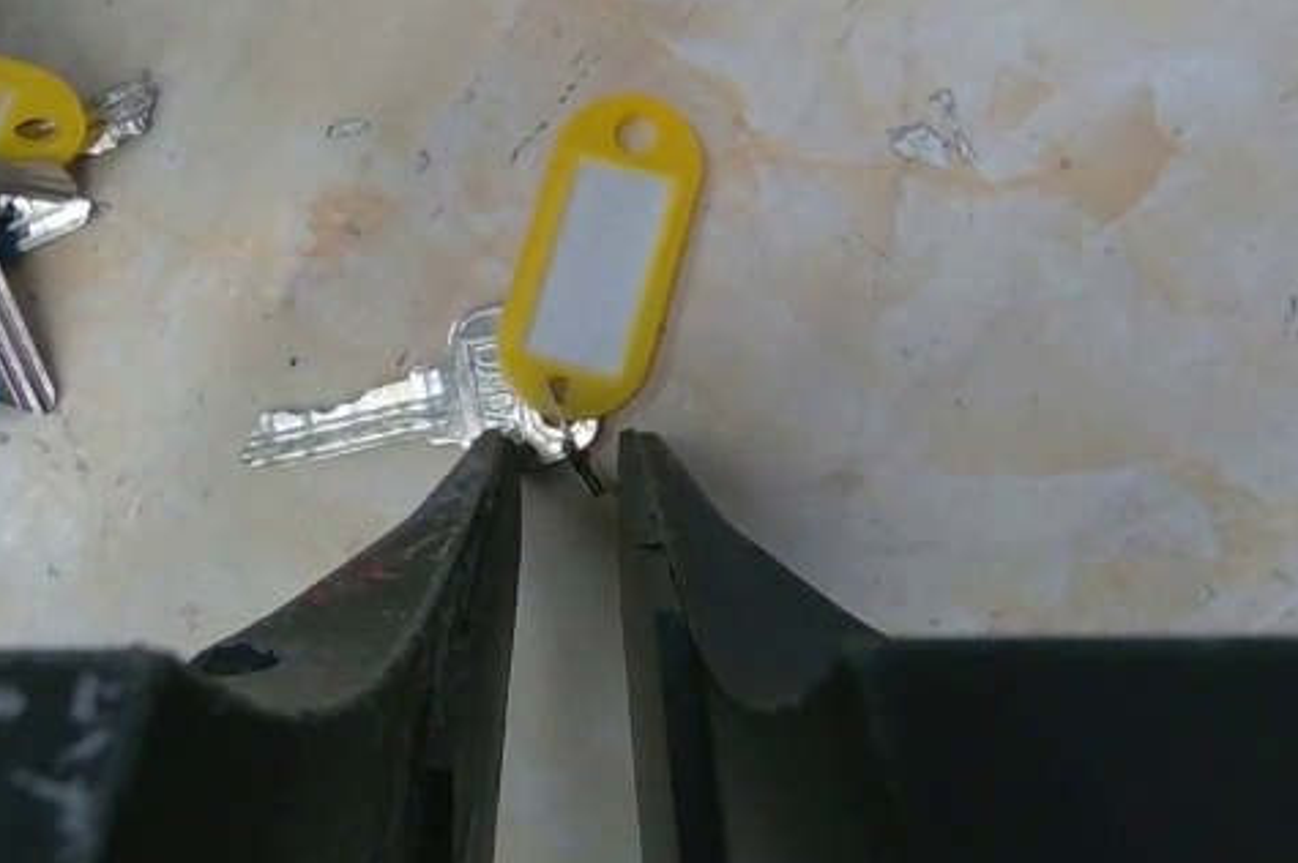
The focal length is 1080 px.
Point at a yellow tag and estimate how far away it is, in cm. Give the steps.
Pixel: (586, 307)
Opposite edges: (554, 413), (648, 99)
Size in the image = sqrt((648 - 554)^2 + (413 - 99)^2) = 328 px
True size ≈ 4.8 cm
Depth = focal length * true size / size in the image = 1080 * 4.8 / 328 = 15.8 cm
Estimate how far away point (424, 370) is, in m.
0.158
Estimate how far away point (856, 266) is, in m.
0.153
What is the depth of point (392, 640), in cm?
7.8
